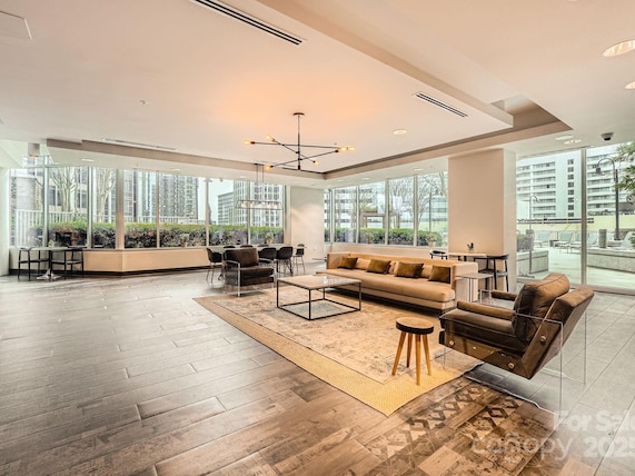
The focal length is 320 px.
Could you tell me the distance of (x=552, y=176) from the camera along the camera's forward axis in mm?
7497

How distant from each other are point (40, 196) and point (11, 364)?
816cm

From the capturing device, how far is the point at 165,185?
10.0 metres

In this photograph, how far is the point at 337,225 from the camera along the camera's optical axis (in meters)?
13.3

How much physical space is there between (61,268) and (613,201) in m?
13.4

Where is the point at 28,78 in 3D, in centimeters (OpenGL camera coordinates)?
(-349, 193, -384)

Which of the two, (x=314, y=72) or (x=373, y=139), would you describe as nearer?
(x=314, y=72)

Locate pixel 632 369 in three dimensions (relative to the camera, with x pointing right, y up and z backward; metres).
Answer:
(2.94, -1.23, -3.07)

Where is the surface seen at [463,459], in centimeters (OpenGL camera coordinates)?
(82, -126, -184)

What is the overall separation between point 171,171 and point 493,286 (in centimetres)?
871

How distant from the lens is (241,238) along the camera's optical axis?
11.5 meters

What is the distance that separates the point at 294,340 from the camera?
377cm

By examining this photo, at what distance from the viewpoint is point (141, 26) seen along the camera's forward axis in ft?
9.35

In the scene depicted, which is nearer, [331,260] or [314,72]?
[314,72]

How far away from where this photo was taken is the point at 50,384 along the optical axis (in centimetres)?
271

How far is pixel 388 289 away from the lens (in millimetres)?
5387

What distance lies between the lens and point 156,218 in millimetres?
9867

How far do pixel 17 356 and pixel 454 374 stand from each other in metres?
4.35

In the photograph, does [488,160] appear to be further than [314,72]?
Yes

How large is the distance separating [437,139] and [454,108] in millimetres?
1896

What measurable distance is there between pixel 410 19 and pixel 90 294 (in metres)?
7.14

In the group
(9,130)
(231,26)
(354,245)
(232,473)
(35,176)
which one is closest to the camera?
(232,473)

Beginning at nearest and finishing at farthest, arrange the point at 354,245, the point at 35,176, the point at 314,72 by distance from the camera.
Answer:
1. the point at 314,72
2. the point at 35,176
3. the point at 354,245
